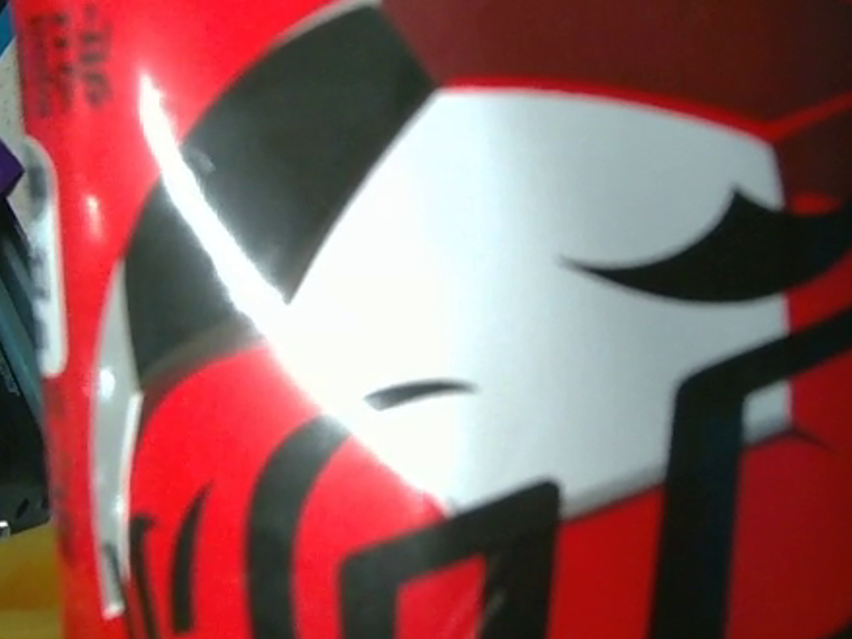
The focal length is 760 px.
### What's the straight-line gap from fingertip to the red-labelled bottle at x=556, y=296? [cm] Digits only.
5.2

